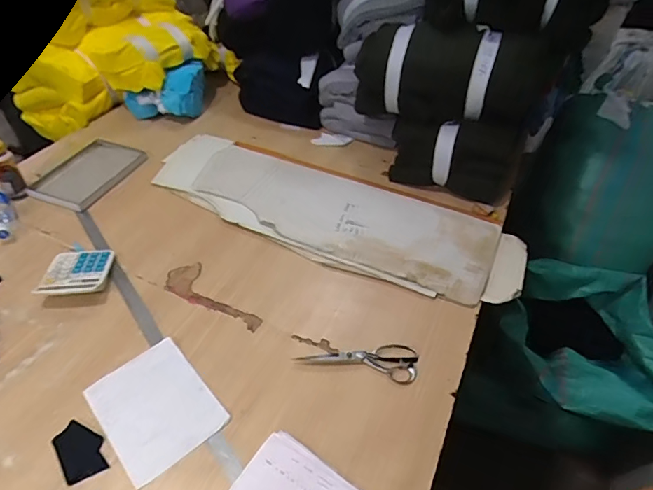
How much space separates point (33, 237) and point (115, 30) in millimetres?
647

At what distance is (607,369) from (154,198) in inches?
47.83

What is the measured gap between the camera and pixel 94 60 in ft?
4.213

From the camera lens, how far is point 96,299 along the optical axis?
2.975ft

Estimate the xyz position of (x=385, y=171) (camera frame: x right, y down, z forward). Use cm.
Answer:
(16.5, -20.6, 126.8)

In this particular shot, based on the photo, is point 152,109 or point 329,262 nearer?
point 329,262

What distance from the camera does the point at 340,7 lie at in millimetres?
1346

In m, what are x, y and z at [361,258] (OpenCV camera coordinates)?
(0.077, 0.030, 0.996)

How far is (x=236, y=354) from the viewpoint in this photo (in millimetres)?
818

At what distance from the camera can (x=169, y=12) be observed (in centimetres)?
149.7

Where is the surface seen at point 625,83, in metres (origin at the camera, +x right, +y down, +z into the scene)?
(0.802, -0.433, 1.221)

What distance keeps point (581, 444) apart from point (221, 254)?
1.153m

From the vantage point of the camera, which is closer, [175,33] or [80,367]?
[80,367]

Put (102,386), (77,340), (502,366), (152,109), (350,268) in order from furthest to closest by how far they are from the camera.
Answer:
(152,109) > (502,366) > (350,268) > (77,340) > (102,386)

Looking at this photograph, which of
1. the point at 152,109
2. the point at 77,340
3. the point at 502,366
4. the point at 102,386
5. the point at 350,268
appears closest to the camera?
the point at 102,386

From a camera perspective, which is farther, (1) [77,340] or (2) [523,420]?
(2) [523,420]

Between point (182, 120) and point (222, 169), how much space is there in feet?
0.956

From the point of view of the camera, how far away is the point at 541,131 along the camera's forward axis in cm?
130.5

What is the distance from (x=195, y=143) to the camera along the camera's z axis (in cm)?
127.1

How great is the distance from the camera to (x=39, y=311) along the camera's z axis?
87.3 cm

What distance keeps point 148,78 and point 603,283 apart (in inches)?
52.65

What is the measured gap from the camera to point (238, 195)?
115.2 cm

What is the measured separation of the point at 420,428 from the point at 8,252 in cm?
91.2
